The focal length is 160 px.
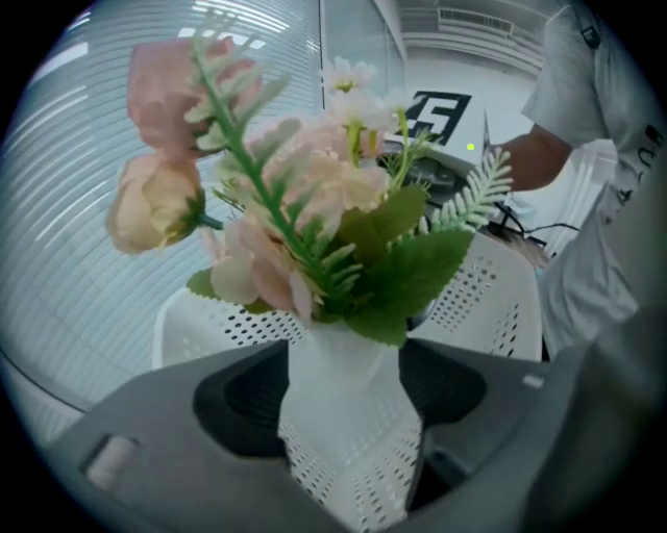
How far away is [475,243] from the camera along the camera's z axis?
0.651ft

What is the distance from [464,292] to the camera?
0.767 feet

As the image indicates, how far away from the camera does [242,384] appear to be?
0.043m

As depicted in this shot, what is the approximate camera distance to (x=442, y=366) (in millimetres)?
49

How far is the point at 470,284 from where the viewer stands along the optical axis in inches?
8.74

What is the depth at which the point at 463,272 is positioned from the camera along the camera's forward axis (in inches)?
8.79

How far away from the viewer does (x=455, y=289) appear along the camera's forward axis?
0.795ft

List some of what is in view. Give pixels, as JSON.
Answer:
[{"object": "flowers", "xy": [303, 207]}]

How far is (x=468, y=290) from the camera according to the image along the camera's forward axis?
0.747 feet
